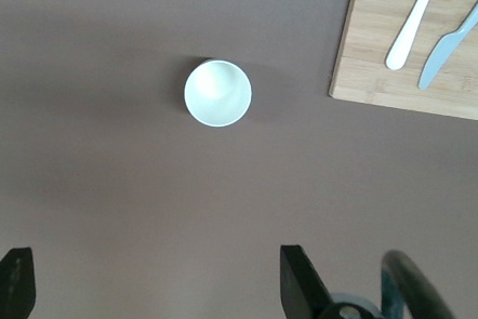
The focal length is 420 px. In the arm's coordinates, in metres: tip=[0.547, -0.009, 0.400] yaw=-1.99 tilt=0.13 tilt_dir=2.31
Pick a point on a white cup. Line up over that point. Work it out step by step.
White cup: pixel (218, 88)
Going straight down, the gripper lands at: (186, 87)
Error right in the image: about 0.040 m
Error up in the image: about -0.015 m
Image right, in the arm's axes = (cos(yaw), sin(yaw)) = (cos(-1.99), sin(-1.99)) = (-0.407, -0.913)
Image up, in the arm's axes = (-sin(yaw), cos(yaw)) = (0.913, -0.407)
Move = error right * image right + error up * image up = 0.040 * (-0.407, -0.913) + (-0.015) * (0.913, -0.407) = (-0.030, -0.030) m
New position = tip + move = (0.547, -0.009) + (-0.030, -0.030) = (0.517, -0.039) m
Distance to move = sqrt((-0.030)^2 + (-0.030)^2) = 0.042 m
Lined up before moving (within 0.02 m)? 0.042 >= 0.02, so no
